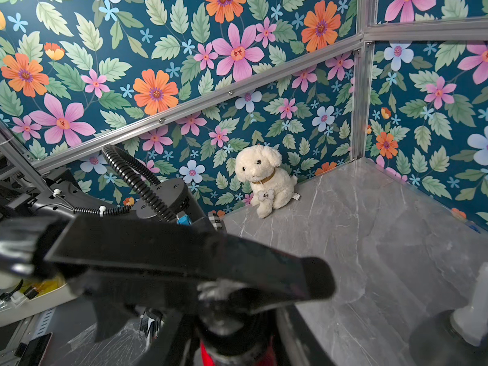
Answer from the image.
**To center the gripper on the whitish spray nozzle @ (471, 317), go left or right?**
right

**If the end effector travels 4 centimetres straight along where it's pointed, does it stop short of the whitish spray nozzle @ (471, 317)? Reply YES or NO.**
YES.

